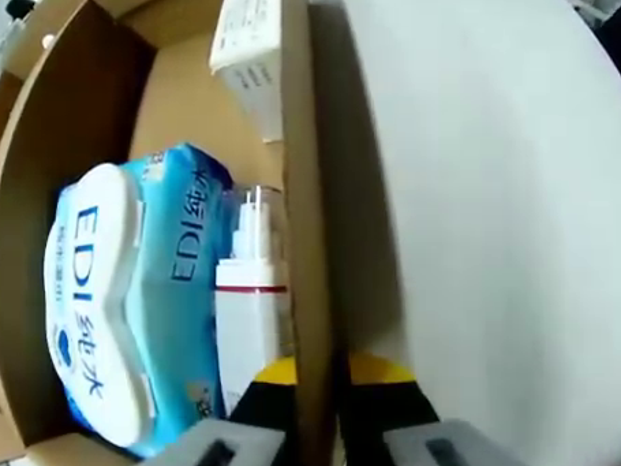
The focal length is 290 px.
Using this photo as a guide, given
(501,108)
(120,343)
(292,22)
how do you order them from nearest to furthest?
(120,343)
(292,22)
(501,108)

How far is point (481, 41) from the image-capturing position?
14.5 centimetres

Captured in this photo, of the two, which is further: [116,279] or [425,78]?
[425,78]

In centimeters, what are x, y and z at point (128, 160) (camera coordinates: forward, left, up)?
(17.5, 13.2, 5.2)

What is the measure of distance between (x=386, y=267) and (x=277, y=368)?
0.070 meters

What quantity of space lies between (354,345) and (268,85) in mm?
122

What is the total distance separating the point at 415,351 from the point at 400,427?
0.071 metres

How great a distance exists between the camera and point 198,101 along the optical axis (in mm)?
171

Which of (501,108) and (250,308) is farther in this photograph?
(501,108)

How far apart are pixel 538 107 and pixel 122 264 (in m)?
0.238

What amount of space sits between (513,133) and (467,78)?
0.045 meters

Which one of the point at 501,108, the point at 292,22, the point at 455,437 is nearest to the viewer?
the point at 455,437

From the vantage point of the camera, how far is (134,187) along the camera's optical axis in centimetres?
9.6

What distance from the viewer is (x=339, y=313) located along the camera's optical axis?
133mm

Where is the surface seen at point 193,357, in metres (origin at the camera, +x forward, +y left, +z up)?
(0.098, 0.046, -0.048)

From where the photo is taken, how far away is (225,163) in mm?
159

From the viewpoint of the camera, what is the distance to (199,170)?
0.370ft

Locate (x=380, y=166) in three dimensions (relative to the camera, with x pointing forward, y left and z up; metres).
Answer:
(0.143, -0.036, 0.034)

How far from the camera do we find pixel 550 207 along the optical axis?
0.399ft

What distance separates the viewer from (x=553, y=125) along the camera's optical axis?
0.418 feet

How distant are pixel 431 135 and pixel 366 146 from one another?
0.122 feet

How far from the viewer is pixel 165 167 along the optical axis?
0.102m

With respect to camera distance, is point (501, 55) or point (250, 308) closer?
point (250, 308)
